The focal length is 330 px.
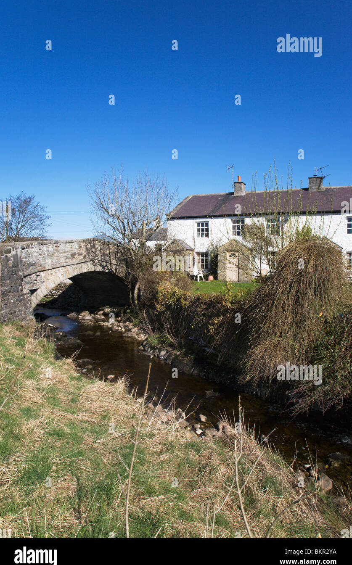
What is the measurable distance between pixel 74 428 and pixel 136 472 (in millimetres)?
1526

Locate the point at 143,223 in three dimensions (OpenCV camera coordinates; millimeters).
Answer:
(-1768, -3254, 18150)

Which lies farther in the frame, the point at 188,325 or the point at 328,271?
the point at 188,325

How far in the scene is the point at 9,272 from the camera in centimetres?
1311

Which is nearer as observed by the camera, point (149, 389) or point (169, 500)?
point (169, 500)

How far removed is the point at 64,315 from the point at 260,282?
16.3m

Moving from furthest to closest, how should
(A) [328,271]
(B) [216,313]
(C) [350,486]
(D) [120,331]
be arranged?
(D) [120,331], (B) [216,313], (A) [328,271], (C) [350,486]

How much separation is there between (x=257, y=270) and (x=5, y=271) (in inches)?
376

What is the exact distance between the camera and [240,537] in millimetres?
3407

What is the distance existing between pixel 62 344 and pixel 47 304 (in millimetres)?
12427

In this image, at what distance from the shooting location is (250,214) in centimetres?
1144

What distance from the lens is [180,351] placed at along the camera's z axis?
13115 mm

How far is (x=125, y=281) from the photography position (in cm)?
1950

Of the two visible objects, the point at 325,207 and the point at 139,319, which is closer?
the point at 139,319

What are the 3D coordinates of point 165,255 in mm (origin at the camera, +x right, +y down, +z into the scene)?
(-561, -1491, 18520)

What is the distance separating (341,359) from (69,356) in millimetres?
9851

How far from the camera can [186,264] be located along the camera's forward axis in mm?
23428

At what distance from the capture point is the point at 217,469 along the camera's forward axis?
15.9 feet

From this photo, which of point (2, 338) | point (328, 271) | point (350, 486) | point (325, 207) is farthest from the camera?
point (325, 207)

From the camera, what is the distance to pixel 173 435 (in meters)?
5.79

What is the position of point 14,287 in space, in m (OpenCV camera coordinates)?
(-6.51, 0.21, 13.33)

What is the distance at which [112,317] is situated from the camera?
2019 centimetres

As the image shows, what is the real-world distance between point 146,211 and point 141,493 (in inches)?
611
